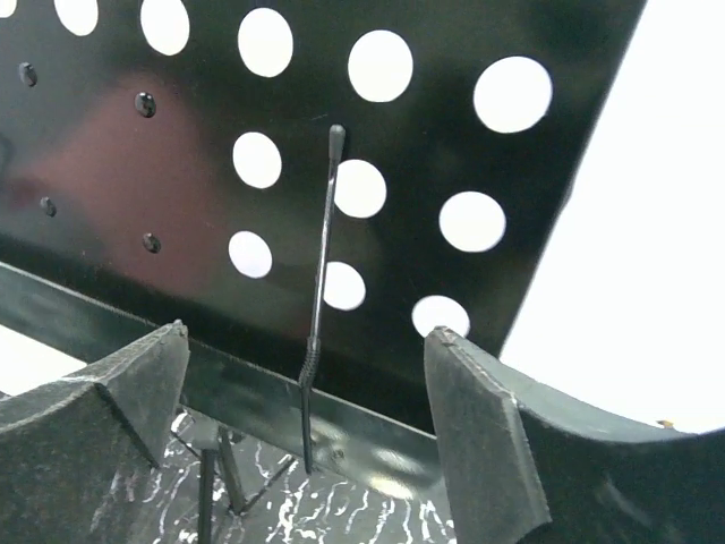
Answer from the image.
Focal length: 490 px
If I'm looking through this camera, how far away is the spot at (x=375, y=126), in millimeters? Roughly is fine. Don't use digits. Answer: one hundred sixty-nine millimetres
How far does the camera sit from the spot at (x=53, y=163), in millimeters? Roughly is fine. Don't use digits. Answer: two hundred twenty-seven millimetres
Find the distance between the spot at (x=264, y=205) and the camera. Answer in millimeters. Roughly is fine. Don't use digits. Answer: one hundred ninety-eight millimetres
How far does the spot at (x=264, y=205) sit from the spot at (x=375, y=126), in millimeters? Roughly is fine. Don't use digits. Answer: fifty-eight millimetres
